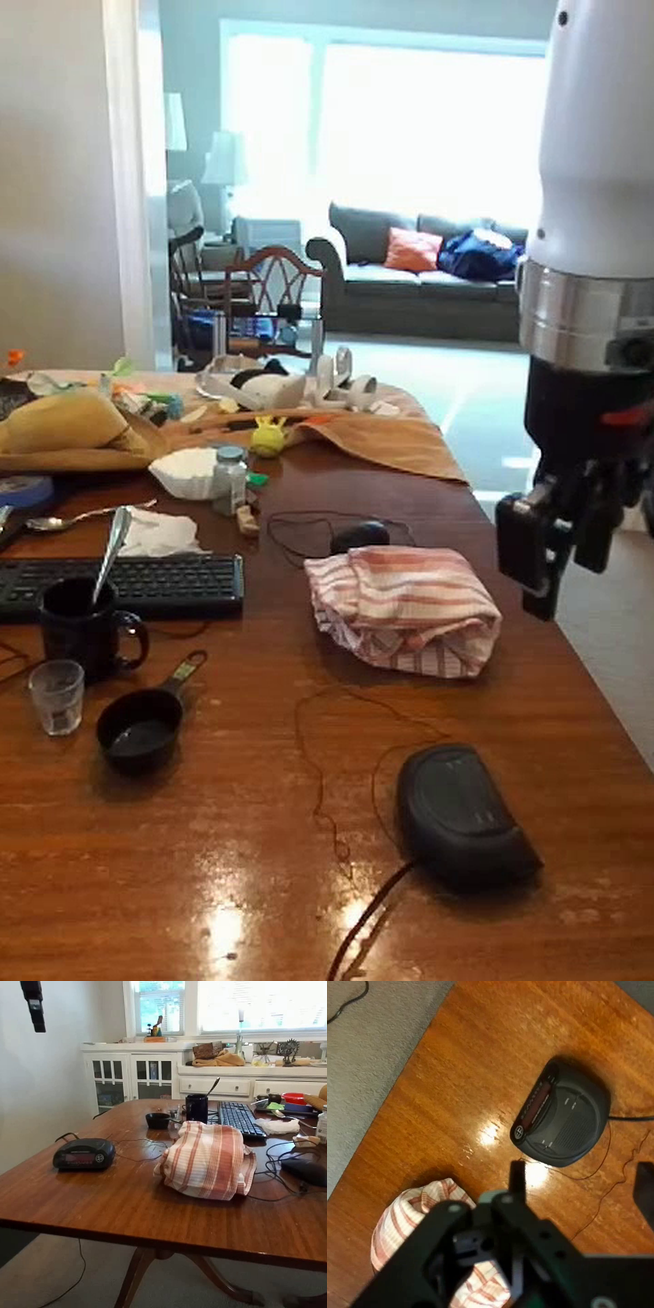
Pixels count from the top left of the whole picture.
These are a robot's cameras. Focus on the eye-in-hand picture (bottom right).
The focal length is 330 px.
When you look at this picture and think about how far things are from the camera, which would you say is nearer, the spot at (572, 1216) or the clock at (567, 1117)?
the clock at (567, 1117)

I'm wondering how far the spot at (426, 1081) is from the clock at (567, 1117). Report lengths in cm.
22.0 cm

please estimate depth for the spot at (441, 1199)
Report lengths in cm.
52.7 cm

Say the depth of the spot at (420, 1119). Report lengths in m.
0.532 m

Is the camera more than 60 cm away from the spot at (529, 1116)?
no

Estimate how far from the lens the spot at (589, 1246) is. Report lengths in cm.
52.5 cm

